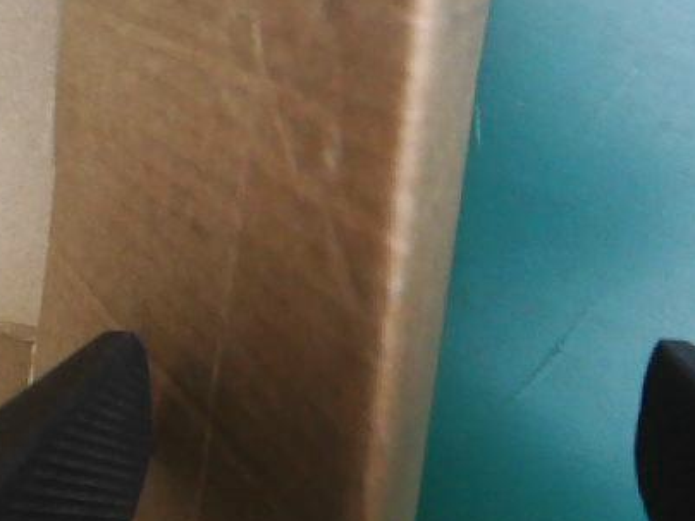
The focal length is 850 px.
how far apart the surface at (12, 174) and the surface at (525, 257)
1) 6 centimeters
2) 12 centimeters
2
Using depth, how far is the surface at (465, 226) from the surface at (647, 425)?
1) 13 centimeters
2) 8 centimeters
2
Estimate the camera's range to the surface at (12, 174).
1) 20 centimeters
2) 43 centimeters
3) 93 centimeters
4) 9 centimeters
1
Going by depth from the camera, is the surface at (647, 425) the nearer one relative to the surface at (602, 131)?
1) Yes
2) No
1
